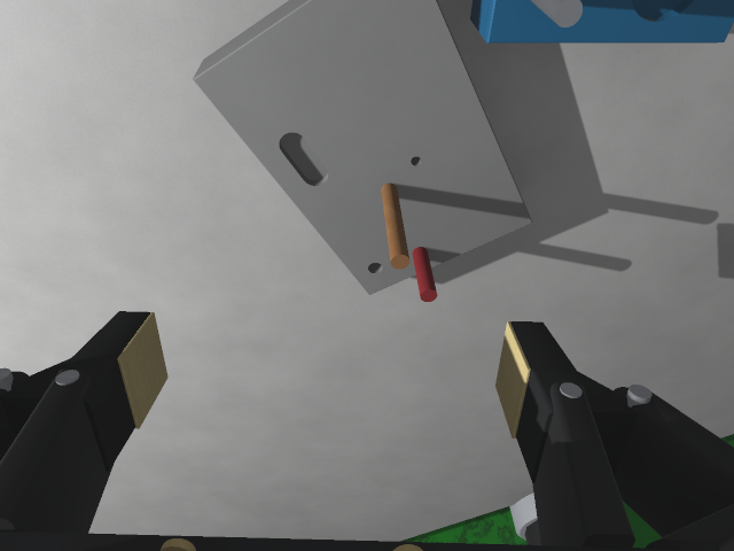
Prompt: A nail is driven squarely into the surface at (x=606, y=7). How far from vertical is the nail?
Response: Around 0°.

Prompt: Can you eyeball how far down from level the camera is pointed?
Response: Around 48°.

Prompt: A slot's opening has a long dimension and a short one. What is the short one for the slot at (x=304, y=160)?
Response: Around 0.01 meters.

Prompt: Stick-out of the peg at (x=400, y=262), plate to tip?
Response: Around 0.05 meters.

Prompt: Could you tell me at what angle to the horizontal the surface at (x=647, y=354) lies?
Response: Around 0°.

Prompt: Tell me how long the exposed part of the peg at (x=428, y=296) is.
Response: Around 0.03 meters.

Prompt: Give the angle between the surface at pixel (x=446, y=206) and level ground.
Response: Around 0°.

